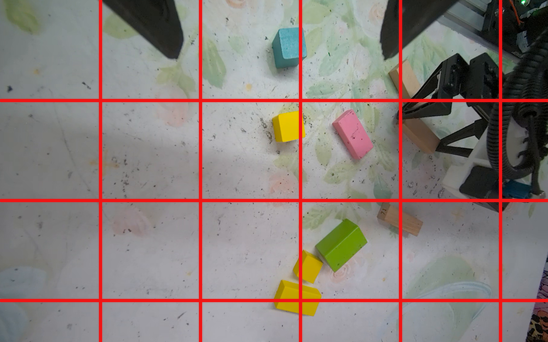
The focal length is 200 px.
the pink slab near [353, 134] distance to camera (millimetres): 271
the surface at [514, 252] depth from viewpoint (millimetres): 415
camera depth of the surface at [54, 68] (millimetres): 200
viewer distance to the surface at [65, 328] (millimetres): 234
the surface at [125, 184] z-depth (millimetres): 228
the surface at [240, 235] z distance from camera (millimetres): 266
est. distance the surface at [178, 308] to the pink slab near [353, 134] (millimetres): 303
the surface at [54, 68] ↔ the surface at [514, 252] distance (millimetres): 788
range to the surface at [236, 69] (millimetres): 238
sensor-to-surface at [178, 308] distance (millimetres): 260
